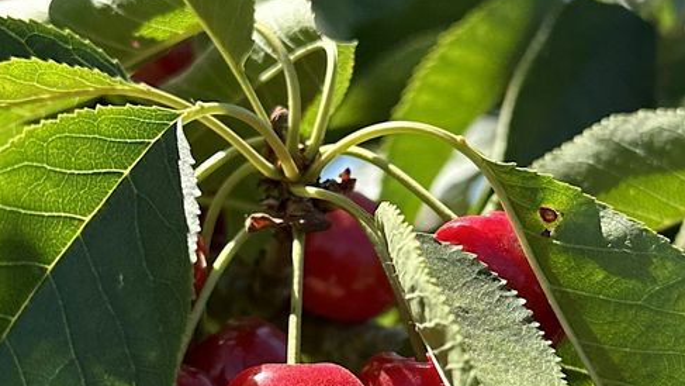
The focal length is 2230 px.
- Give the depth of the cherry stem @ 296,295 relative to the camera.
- About 271 mm
